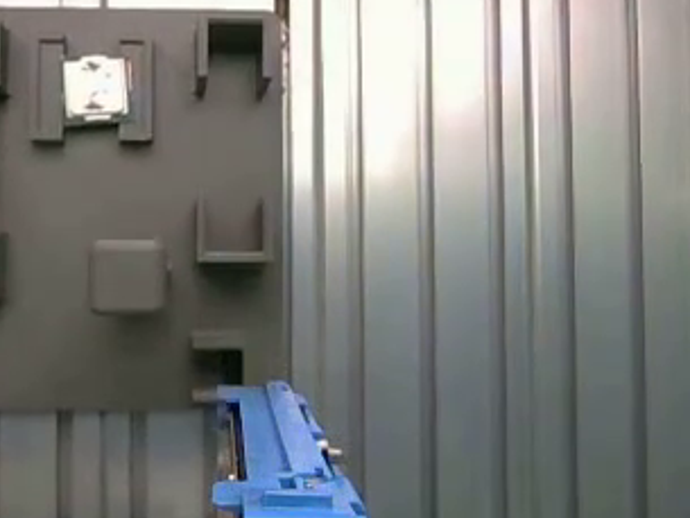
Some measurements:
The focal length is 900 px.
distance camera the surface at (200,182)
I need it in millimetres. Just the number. 477
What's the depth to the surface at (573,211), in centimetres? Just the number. 52.1
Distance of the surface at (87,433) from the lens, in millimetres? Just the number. 470
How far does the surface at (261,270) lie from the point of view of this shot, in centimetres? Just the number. 48.4
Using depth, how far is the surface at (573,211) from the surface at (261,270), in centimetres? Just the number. 17.9
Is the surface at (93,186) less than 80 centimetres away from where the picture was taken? yes
